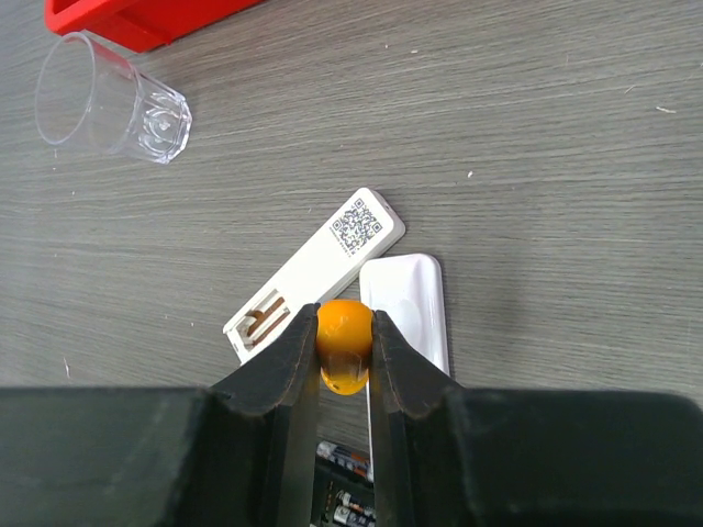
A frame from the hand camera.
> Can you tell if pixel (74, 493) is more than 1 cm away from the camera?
Yes
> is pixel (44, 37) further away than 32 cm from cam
Yes
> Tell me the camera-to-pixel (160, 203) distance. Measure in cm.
38.6
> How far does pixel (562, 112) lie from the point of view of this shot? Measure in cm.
22.5
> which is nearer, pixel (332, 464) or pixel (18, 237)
pixel (332, 464)
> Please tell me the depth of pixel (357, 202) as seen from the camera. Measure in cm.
25.9
